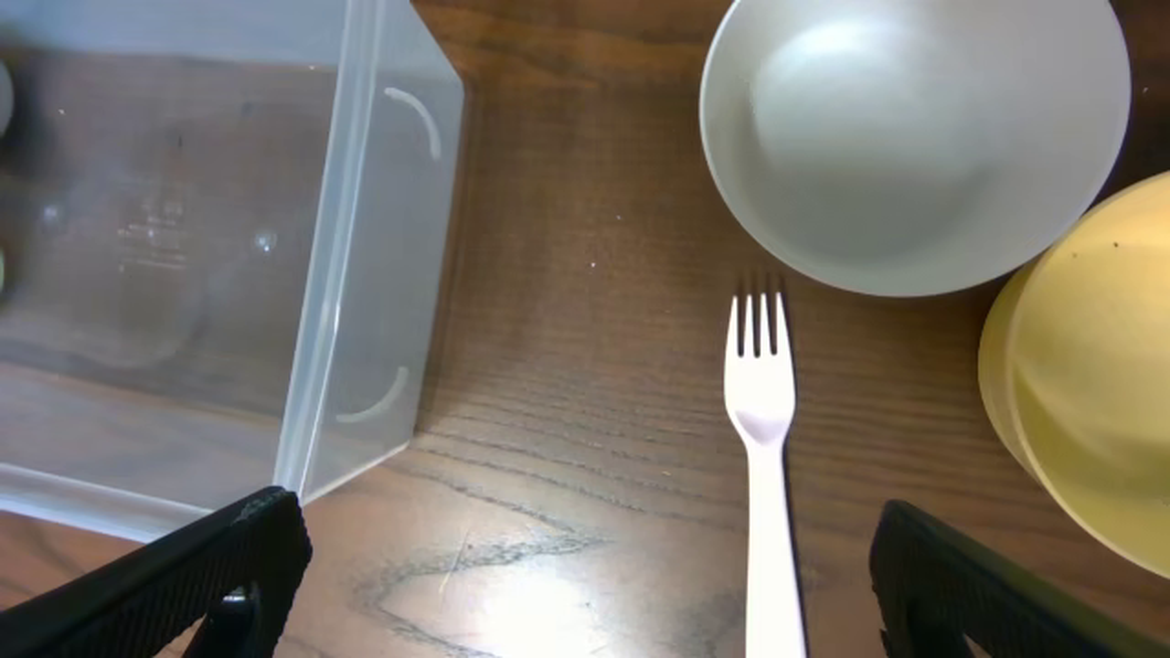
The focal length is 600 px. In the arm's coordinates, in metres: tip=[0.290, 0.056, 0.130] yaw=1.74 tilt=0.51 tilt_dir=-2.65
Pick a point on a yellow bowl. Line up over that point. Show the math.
Yellow bowl: pixel (1090, 386)
Going straight down, the gripper lands at: (643, 433)
Gap right in the image ~ 0.156 m
Gap up in the image ~ 0.021 m
Image right, in the arm's axes = (cos(yaw), sin(yaw)) = (cos(1.74), sin(1.74)) = (-0.168, 0.986)
Image up, in the arm's axes = (-sin(yaw), cos(yaw)) = (-0.986, -0.168)
Move = gap right * image right + gap up * image up = 0.156 * (-0.168, 0.986) + 0.021 * (-0.986, -0.168) = (-0.047, 0.150) m
New position = tip + move = (0.290, 0.056) + (-0.047, 0.150) = (0.243, 0.206) m
Length of the move = sqrt((-0.047)**2 + 0.150**2) = 0.157 m
Lined up before the move (within 0.02 m)? 0.157 >= 0.02, so no
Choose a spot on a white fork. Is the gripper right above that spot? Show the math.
White fork: pixel (763, 457)
Going straight down, the gripper lands at: (643, 433)
Gap right in the image ~ 0.044 m
Gap up in the image ~ -0.008 m
Image right, in the arm's axes = (cos(yaw), sin(yaw)) = (cos(1.74), sin(1.74)) = (-0.168, 0.986)
Image up, in the arm's axes = (-sin(yaw), cos(yaw)) = (-0.986, -0.168)
Move = gap right * image right + gap up * image up = 0.044 * (-0.168, 0.986) + (-0.008) * (-0.986, -0.168) = (0.000, 0.045) m
New position = tip + move = (0.290, 0.056) + (0.000, 0.045) = (0.290, 0.101) m
Length of the move = sqrt(0.000**2 + 0.045**2) = 0.045 m
Lined up (within 0.02 m)? 0.045 >= 0.02, so no
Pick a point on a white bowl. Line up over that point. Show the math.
White bowl: pixel (916, 128)
Going straight down, the gripper lands at: (643, 433)
Gap right in the image ~ 0.101 m
Gap up in the image ~ 0.116 m
Image right, in the arm's axes = (cos(yaw), sin(yaw)) = (cos(1.74), sin(1.74)) = (-0.168, 0.986)
Image up, in the arm's axes = (-sin(yaw), cos(yaw)) = (-0.986, -0.168)
Move = gap right * image right + gap up * image up = 0.101 * (-0.168, 0.986) + 0.116 * (-0.986, -0.168) = (-0.131, 0.080) m
New position = tip + move = (0.290, 0.056) + (-0.131, 0.080) = (0.159, 0.136) m
Length of the move = sqrt((-0.131)**2 + 0.080**2) = 0.153 m
Lined up before the move (within 0.02 m)? 0.153 >= 0.02, so no
